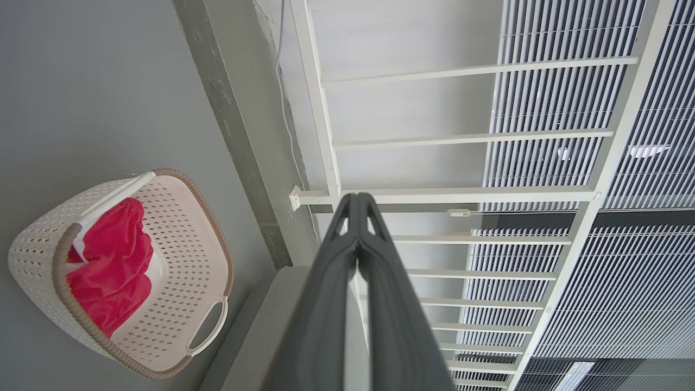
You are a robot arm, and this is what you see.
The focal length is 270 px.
depth reading for the spot at pixel [384, 199]	36.2 inches
measured depth of the spot at pixel [149, 89]	20.0 inches
distance from camera to the spot at pixel [97, 304]	12.6 inches
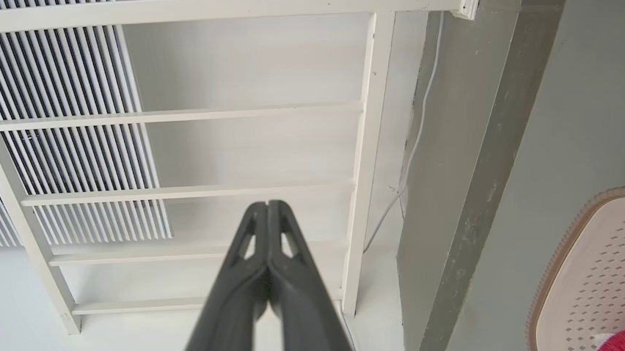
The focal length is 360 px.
depth reading for the spot at pixel [563, 325]	19.6 inches
measured depth of the spot at pixel [100, 287]	40.1 inches
distance from camera to the spot at pixel [207, 194]	32.6 inches
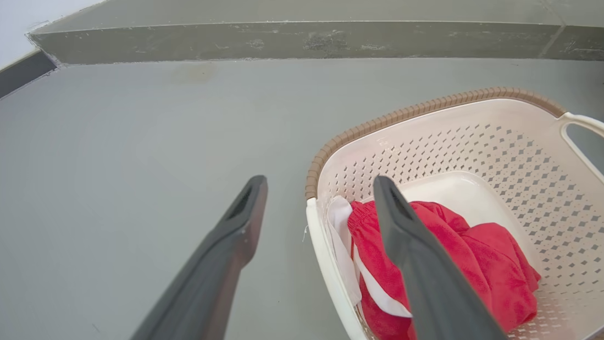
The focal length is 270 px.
depth reading for the spot at pixel [570, 165]	10.2 inches
measured depth of the spot at pixel [413, 163]	13.3 inches
distance from camera to the spot at pixel [455, 339]	2.2 inches
